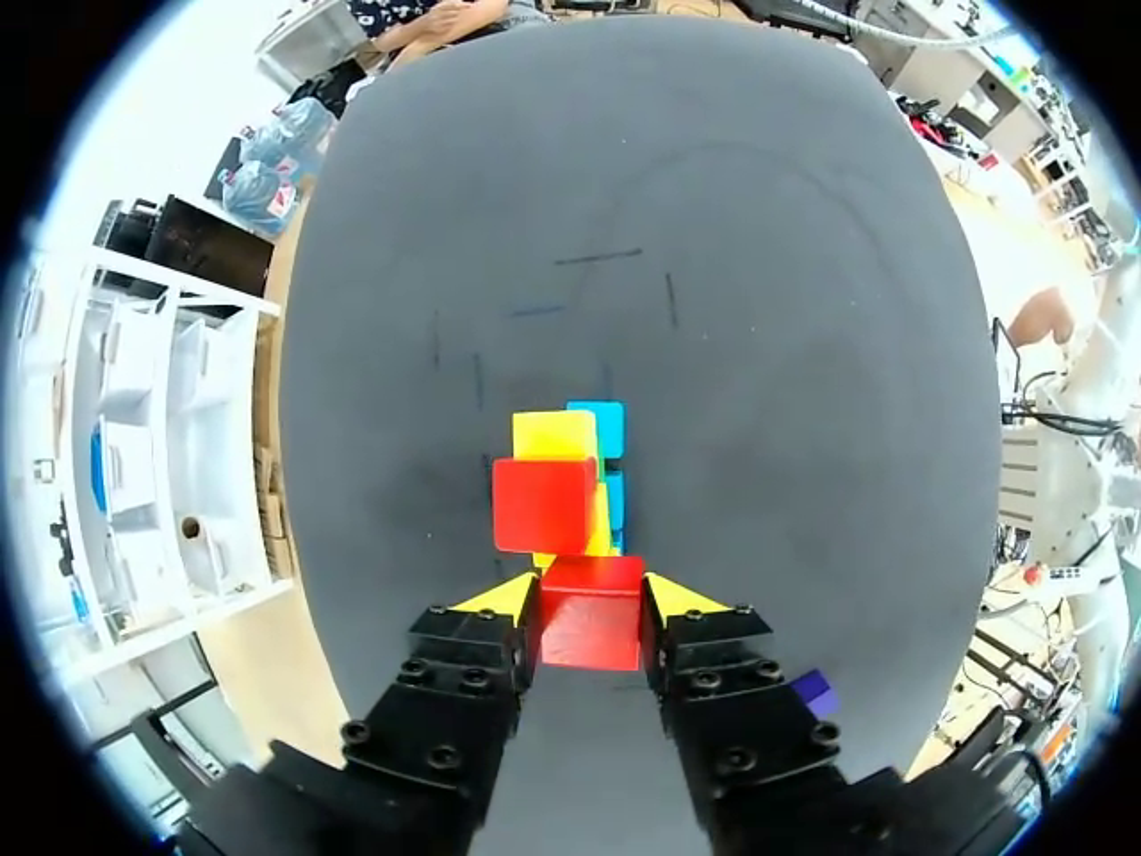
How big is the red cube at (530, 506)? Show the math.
Actual span: about 3.2 cm
Opposite edges: (492, 506), (592, 506)
Span in pixels = 592 - 492 = 100 px
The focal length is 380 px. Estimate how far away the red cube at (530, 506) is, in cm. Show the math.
Depth = focal length * actual span / span in pixels = 380 * 3.2 / 100 = 12.2 cm
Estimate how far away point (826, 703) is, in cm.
18.4
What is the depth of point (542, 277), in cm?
23.5
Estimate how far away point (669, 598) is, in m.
0.092
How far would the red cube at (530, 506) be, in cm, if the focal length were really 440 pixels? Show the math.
Depth = focal length * actual span / span in pixels = 440 * 3.2 / 100 = 14.1 cm
